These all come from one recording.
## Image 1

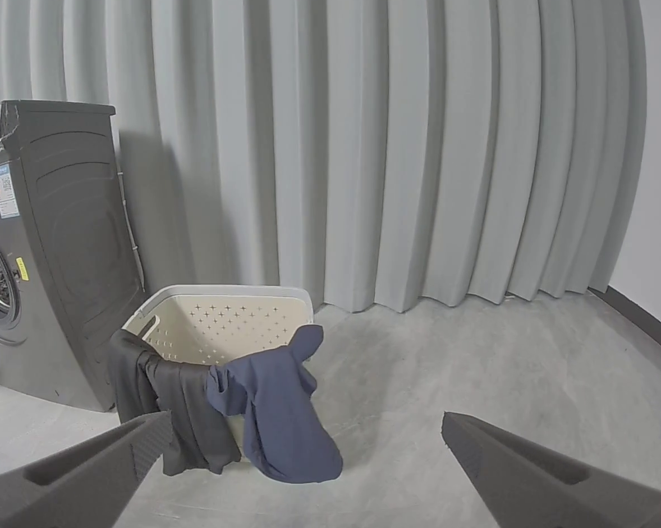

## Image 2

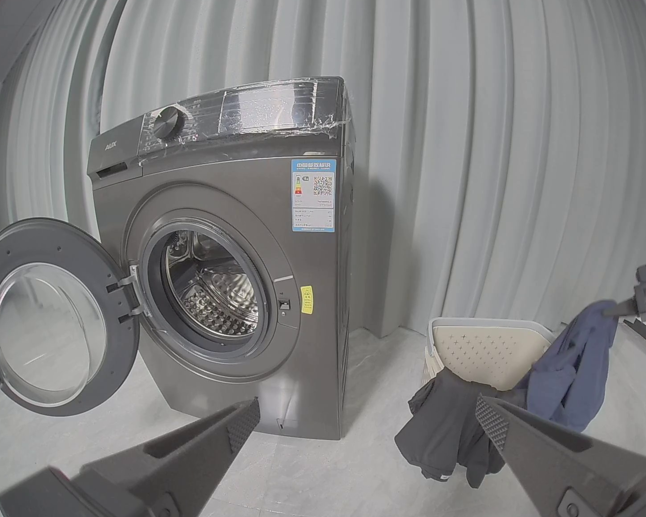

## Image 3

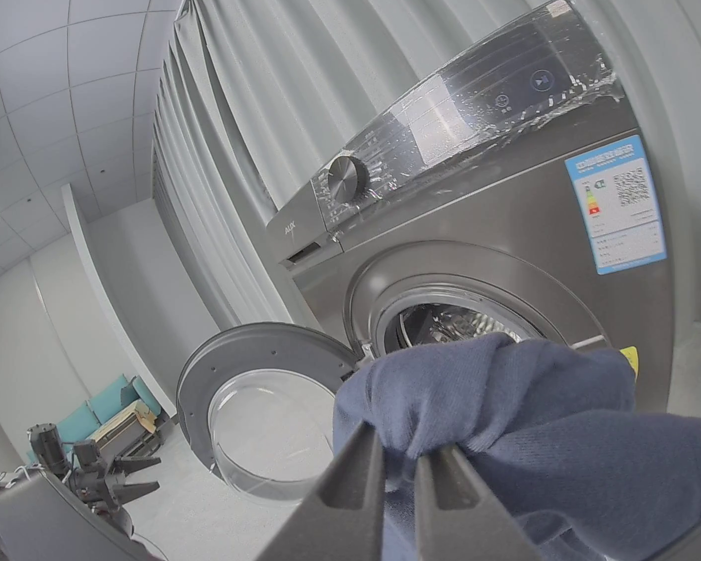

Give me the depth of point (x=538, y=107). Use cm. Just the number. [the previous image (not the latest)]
62.2
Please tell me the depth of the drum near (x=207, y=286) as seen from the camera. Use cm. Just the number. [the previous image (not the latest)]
78.6
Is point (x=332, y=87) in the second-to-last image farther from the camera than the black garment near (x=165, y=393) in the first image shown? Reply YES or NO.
NO
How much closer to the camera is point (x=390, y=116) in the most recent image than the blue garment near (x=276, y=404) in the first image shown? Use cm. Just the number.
18.6
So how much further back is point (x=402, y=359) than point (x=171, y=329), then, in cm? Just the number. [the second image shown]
37.7
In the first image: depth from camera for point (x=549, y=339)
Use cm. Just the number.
105.5
